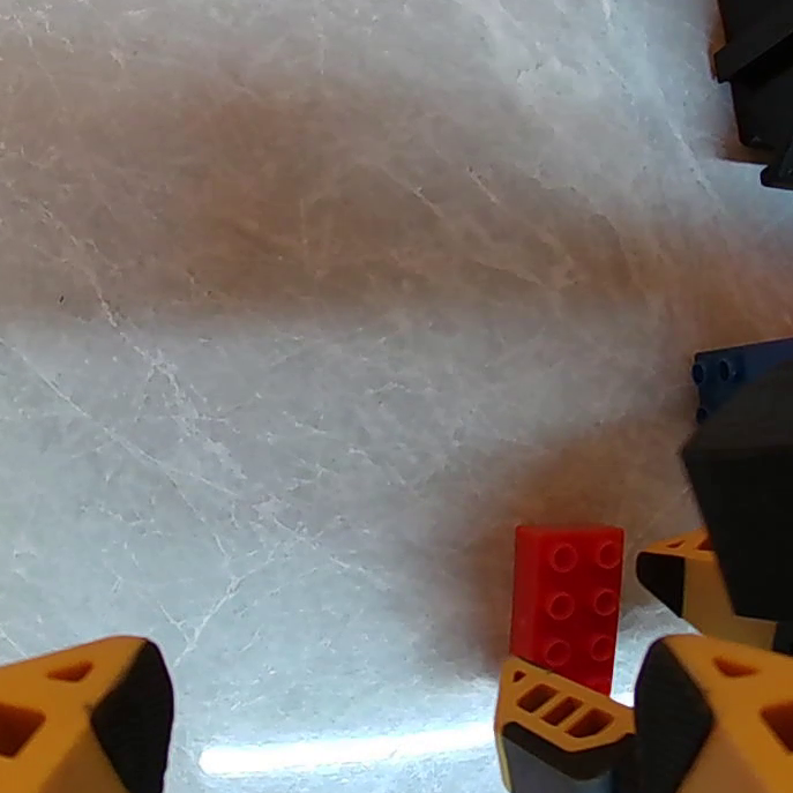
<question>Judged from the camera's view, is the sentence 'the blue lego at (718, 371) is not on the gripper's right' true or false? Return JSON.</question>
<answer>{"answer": "false"}</answer>
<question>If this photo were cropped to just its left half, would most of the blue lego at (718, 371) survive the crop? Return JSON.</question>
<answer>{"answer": "no"}</answer>
